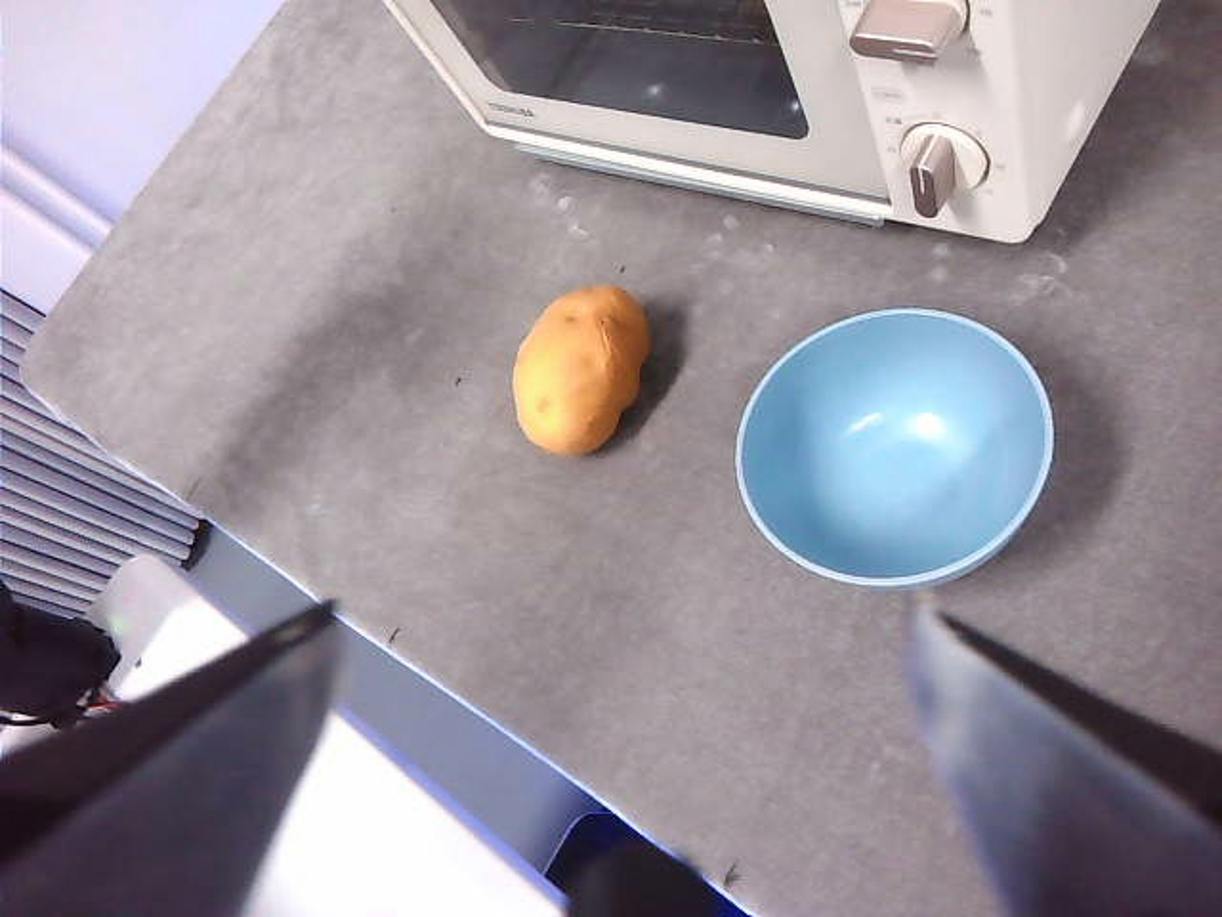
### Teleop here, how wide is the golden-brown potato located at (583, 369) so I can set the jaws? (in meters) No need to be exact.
Roughly 0.07 m.

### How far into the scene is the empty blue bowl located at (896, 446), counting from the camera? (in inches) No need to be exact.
Maybe 15 in.

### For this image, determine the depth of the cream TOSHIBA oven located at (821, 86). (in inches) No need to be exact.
Looks like 14 in.

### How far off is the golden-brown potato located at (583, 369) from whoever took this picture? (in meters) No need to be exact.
Its depth is about 0.43 m.

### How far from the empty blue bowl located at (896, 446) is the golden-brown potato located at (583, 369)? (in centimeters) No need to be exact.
Approximately 15 cm.

